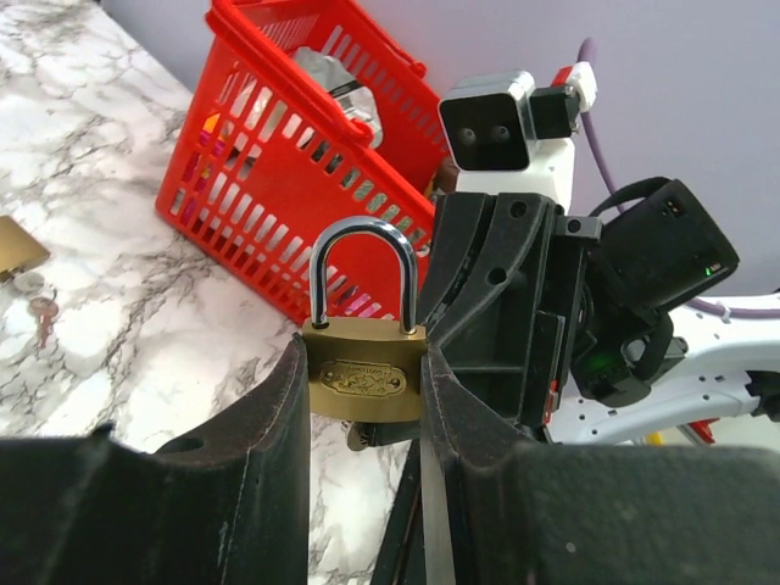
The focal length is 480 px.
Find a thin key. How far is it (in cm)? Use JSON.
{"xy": [44, 310], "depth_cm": 37.7}
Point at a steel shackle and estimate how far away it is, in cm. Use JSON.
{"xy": [361, 224], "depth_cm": 12.5}
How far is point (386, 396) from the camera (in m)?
0.101
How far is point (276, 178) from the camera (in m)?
0.435
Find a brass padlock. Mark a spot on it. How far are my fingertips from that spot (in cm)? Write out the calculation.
Where the fingertips would meet: at (372, 358), depth ≈ 14.9 cm
Brass padlock: at (363, 360), depth ≈ 13.0 cm
Ahead = object depth - fingertip depth = 13.0 - 14.9 = -1.9 cm
Right of the fingertips ≈ -0.2 cm
Down from the fingertips ≈ -0.2 cm
Straight-line distance = sqrt(ahead^2 + right^2 + down^2) = sqrt((-1.9)^2 + (-0.2)^2 + (-0.2)^2) = 1.9 cm
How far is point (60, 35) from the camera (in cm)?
56.7
